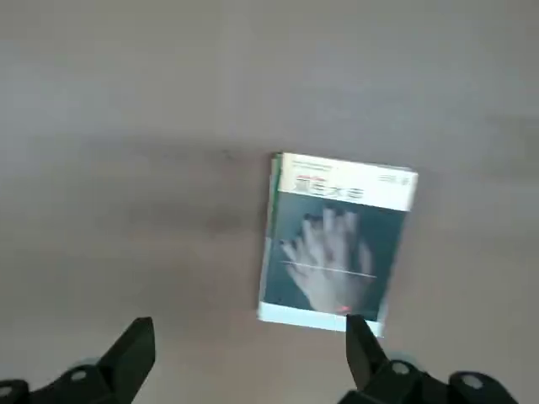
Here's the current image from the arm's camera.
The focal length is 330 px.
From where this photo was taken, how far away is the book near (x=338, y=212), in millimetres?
422
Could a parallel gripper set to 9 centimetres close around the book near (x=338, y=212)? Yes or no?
no
